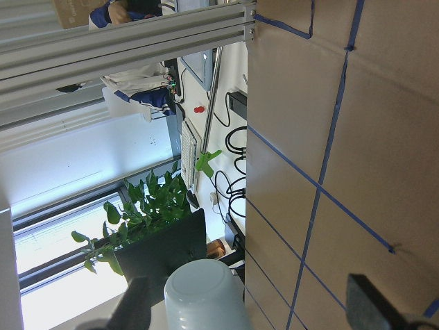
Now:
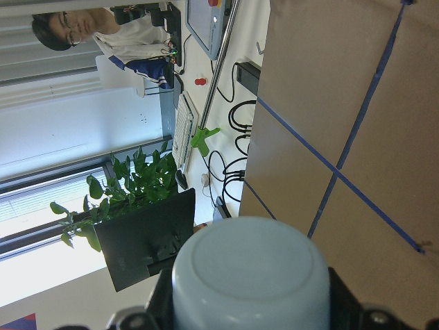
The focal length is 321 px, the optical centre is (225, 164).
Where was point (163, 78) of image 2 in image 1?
[166, 106]
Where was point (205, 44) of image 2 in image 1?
[199, 77]
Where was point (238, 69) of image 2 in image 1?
[230, 99]
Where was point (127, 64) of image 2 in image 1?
[131, 96]
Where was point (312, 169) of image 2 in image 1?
[300, 186]
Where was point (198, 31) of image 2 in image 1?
[192, 66]
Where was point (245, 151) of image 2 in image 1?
[244, 171]
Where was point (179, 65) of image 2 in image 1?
[179, 95]
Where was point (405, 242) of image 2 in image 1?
[381, 245]
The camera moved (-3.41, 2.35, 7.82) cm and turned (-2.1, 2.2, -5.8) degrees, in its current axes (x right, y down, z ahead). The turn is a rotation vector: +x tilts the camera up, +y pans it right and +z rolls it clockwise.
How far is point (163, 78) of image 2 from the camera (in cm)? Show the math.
Match in image 1: (166, 106)
Lens distortion: small
With the camera's turn undone = (166, 106) rotated by (2.1, -2.2, 5.8) degrees = (160, 87)
Shift in y = 87 - 78 = 9 px, too small to triangulate
Estimated depth: about 165.0 cm
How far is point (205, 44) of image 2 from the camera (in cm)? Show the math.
Match in image 1: (199, 77)
Lens distortion: small
With the camera's turn undone = (199, 77) rotated by (2.1, -2.2, 5.8) degrees = (196, 61)
Shift in y = 61 - 44 = 17 px
Pixels from centre = 61 - 164 = -103 px
Depth = (focal length * move down - pixels from centre * move ahead) / shift = (321 * 2.35 - (-103) * 7.82) / 17 = (754.35 - (-805.46)) / 17 = 1559.81 / 17 = 91.8 cm
